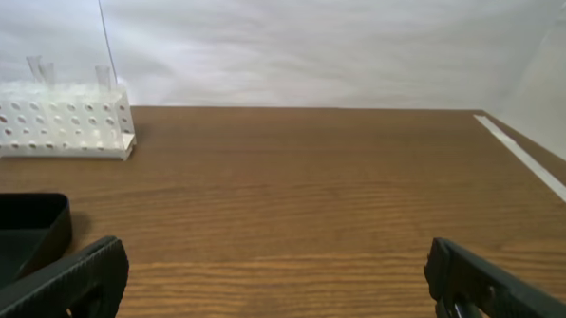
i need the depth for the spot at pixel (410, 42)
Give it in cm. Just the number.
60.8
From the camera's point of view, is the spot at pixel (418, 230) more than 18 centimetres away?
yep
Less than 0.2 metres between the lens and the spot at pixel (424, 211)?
nope
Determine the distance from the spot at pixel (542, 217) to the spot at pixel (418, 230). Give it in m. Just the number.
0.176
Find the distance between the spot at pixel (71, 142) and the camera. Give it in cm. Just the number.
42.4
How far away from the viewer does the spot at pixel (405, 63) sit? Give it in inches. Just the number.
24.8
